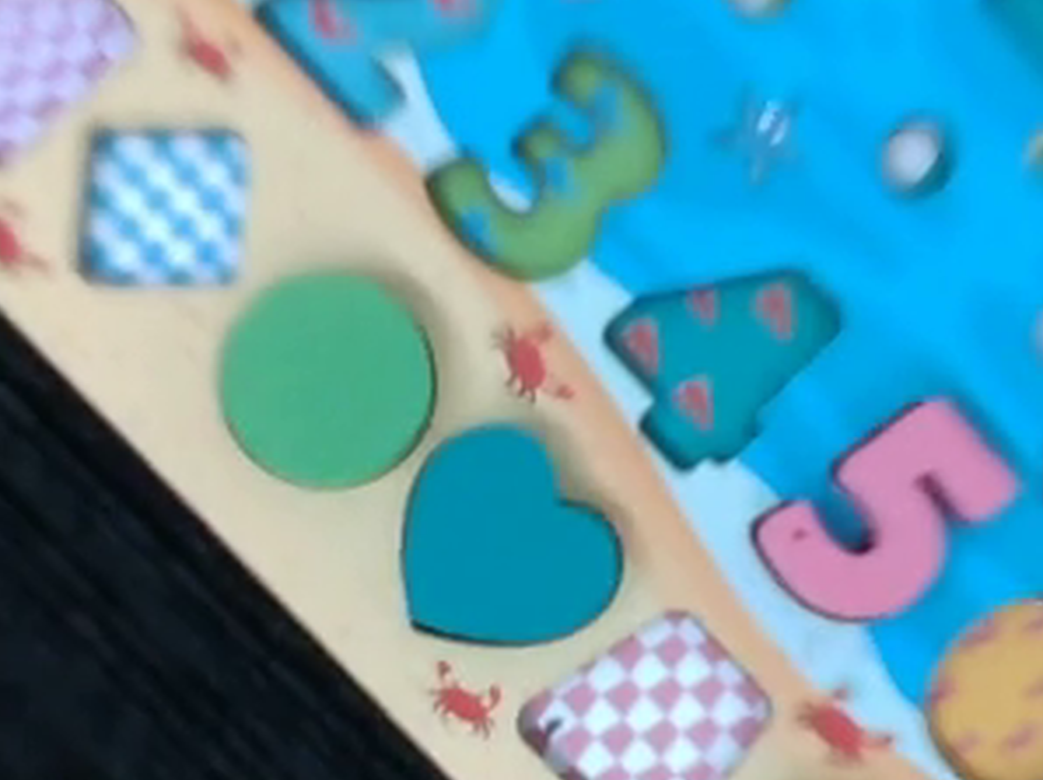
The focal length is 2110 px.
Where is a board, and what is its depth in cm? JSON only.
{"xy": [862, 424], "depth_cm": 35.3}
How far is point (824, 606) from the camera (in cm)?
35.1
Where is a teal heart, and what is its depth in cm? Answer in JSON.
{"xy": [505, 564], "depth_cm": 34.4}
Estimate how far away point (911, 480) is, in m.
0.353
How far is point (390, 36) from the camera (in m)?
0.347
